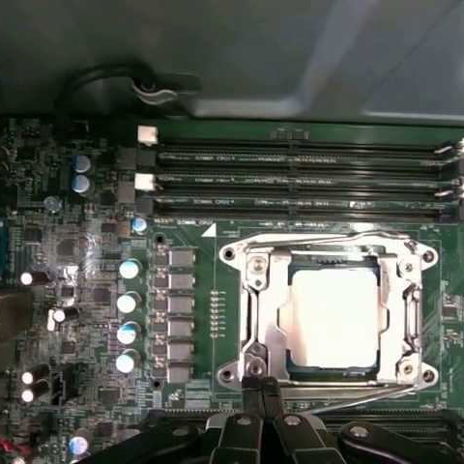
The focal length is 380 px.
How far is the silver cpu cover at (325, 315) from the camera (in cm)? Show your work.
Physical span ~ 8.3 cm
Edge pixels: (240, 315), (420, 315)
Apparent span = 420 - 240 = 180 px
Depth = focal length * physical span / apparent span = 380 * 8.3 / 180 = 17.5 cm
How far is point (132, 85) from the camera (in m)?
0.153
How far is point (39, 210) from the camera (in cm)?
17.6
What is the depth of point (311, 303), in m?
0.170
